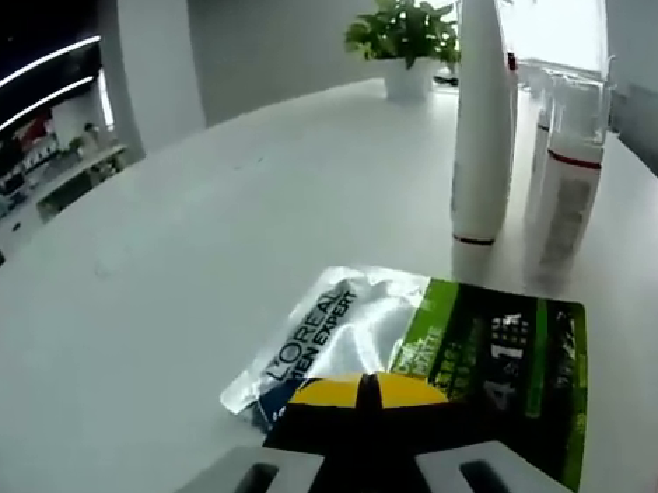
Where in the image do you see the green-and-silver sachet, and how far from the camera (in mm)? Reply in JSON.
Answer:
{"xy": [429, 355], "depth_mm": 125}

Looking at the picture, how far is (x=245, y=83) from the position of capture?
2.563 m

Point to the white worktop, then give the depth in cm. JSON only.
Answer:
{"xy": [156, 292], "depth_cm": 20.6}

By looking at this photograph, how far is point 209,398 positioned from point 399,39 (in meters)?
0.878

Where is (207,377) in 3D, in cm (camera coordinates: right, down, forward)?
(-6.6, 6.9, 13.8)

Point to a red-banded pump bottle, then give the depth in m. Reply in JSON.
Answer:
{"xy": [566, 174], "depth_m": 0.101}

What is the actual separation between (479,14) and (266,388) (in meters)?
0.185

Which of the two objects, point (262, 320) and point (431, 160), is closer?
point (262, 320)

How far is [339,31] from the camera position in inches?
75.79

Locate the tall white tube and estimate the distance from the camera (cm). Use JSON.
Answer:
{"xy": [482, 95], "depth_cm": 9.9}

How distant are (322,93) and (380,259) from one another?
3.944ft

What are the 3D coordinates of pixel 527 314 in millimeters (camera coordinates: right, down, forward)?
(102, 37, 128)

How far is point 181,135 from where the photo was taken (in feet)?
7.438

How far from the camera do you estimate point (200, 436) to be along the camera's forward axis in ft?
0.361

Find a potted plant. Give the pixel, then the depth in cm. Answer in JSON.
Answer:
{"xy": [406, 41], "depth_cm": 66.6}

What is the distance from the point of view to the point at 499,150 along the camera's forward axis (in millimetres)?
111

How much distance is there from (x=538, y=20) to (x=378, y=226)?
7.550 feet

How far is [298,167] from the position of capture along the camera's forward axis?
37.4cm

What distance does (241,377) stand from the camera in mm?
136

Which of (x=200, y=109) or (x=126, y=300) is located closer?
(x=126, y=300)

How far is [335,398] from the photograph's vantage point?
84 mm

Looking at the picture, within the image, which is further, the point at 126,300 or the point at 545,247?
the point at 126,300
